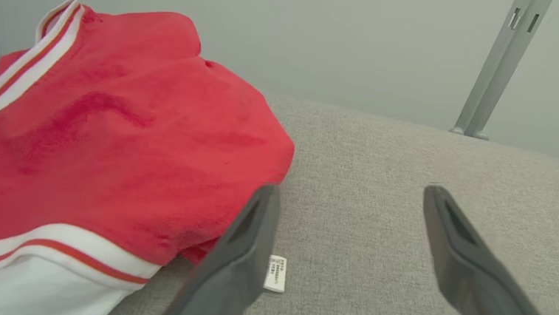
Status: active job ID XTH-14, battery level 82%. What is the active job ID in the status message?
The active job ID is XTH-14.
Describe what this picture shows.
A red garment with white striped trim lies on a grey textured surface in front of a plain pale wall, with two dark gripper fingers in the foreground.
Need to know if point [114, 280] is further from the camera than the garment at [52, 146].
No.
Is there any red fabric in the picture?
Yes, there is red fabric in the picture.
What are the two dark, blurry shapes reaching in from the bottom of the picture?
They are the fingers of the gripper.
